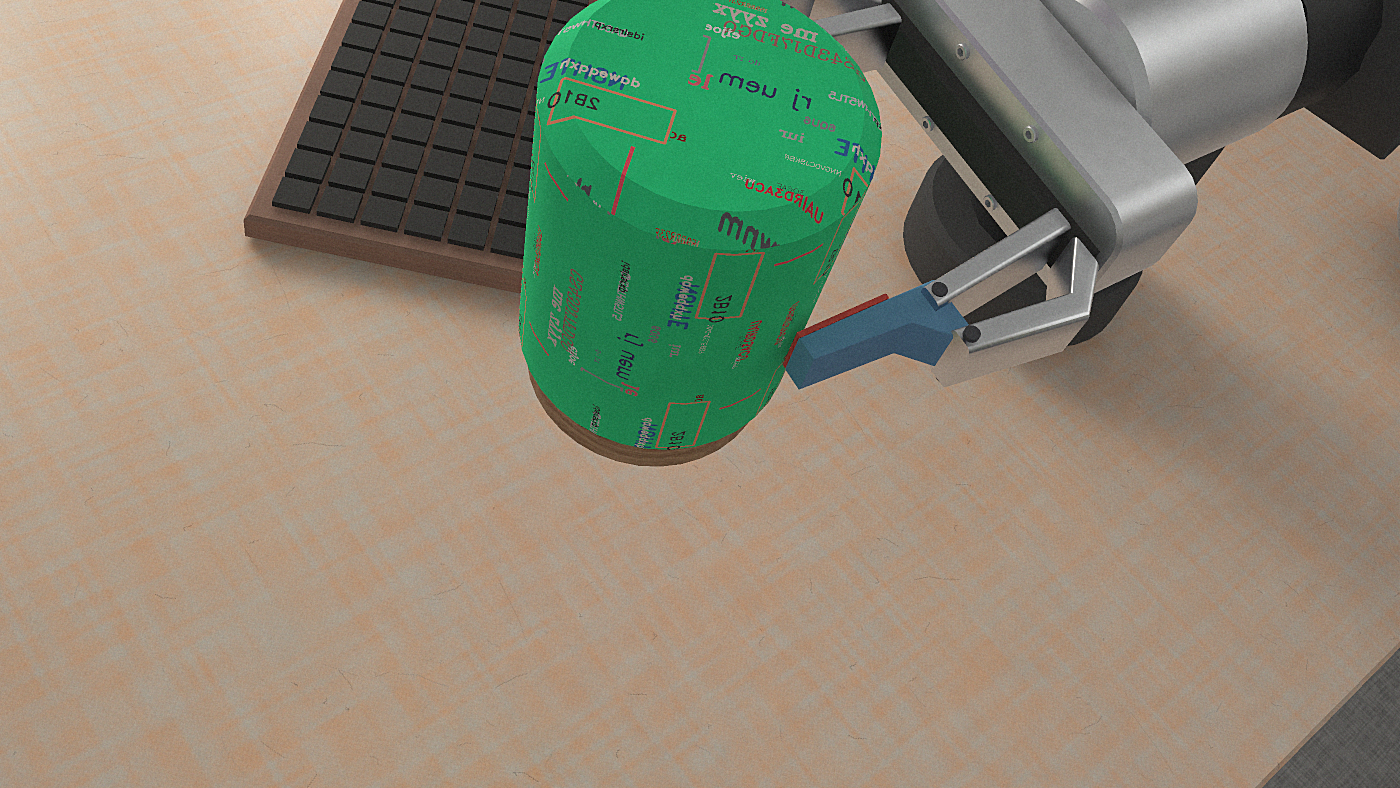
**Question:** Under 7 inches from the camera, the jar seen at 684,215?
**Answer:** no

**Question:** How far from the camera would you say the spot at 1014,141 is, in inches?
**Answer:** 14.6

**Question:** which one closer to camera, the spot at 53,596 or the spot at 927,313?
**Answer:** spot at 927,313

